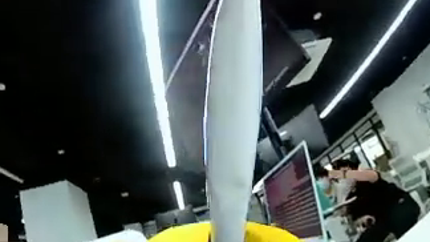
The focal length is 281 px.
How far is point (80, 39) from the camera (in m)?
2.350
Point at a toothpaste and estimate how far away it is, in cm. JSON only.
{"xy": [231, 149], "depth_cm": 6.7}
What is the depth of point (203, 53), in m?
0.874
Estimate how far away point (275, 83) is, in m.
0.669
